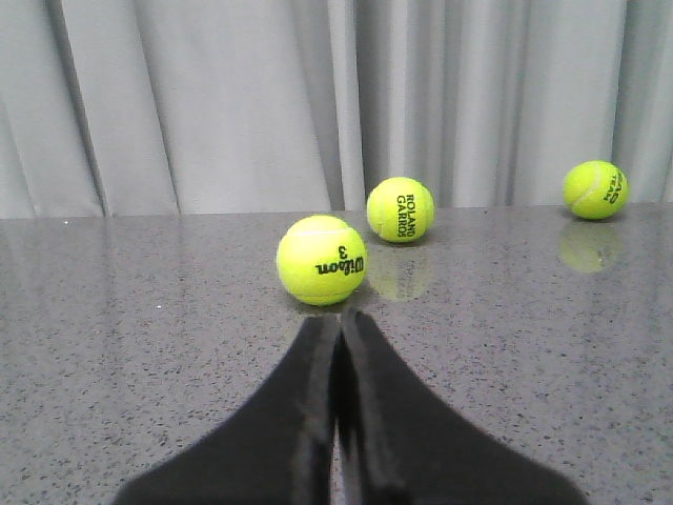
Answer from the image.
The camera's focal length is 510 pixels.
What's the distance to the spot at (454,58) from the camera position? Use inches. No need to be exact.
24 inches or so.
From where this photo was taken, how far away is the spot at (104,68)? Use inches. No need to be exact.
Close to 24 inches.
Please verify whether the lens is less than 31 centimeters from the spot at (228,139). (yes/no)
No.
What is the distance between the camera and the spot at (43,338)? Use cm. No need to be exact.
37 centimeters, roughly.
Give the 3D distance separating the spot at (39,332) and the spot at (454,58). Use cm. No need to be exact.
Straight line: 51 centimeters.
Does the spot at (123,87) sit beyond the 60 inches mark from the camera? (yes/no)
No.
